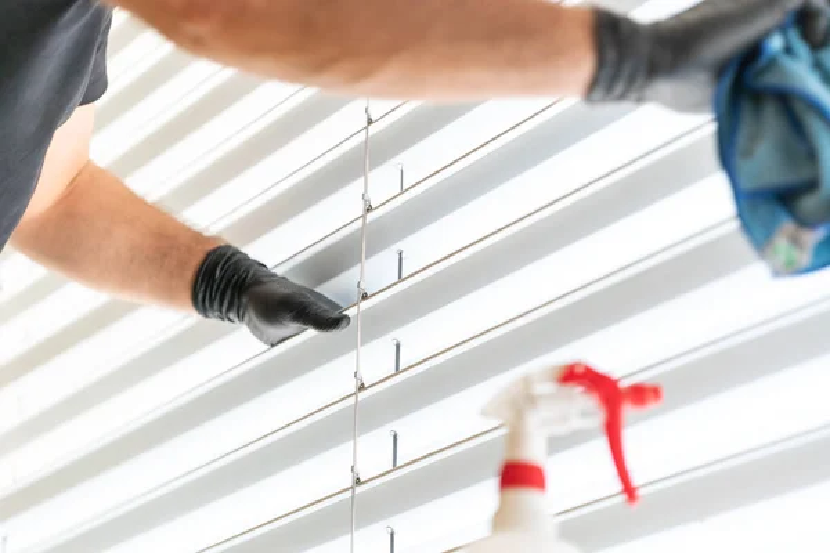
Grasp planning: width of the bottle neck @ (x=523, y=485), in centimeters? About 3.3 cm.
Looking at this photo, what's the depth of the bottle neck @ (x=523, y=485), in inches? About 53.2 in.
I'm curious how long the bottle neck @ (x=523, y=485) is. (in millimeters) About 71 mm.
